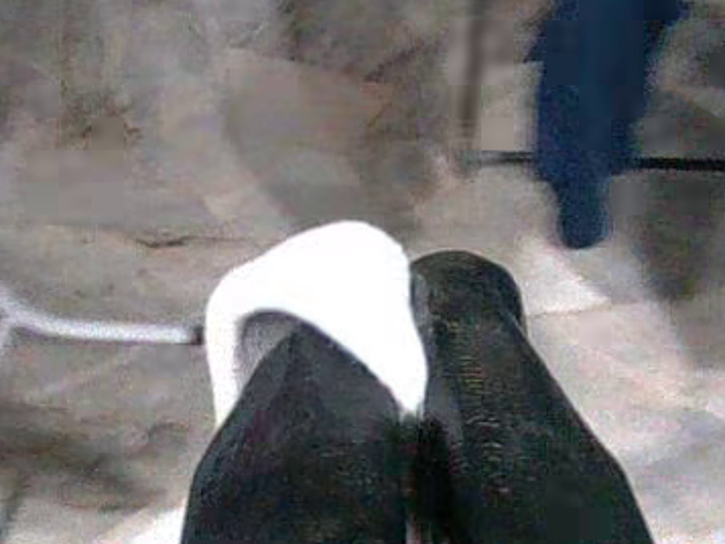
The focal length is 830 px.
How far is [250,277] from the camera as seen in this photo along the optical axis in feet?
0.286

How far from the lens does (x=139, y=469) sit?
2.915ft

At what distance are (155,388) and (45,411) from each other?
129 millimetres

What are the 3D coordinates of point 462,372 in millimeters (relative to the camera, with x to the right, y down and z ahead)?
(8, 8, 68)

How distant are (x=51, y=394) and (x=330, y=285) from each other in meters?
0.955

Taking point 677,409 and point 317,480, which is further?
point 677,409

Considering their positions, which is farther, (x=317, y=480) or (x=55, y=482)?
(x=55, y=482)

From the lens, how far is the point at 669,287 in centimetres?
103.0

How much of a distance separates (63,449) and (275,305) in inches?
35.69

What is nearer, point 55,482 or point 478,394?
point 478,394

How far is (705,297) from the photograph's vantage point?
3.354 feet

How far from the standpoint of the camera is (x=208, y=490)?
66 mm

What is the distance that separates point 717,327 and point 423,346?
101.1 centimetres

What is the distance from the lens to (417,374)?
71 mm

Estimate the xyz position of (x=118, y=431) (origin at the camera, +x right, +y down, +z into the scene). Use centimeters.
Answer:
(-27.5, 18.0, 92.2)

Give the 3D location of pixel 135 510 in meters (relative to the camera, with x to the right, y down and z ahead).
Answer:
(-0.238, 0.249, 0.854)

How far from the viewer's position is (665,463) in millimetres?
888

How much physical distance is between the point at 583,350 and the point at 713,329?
0.528 feet

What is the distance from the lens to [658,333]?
98.5 centimetres

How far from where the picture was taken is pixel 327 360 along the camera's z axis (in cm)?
7.1
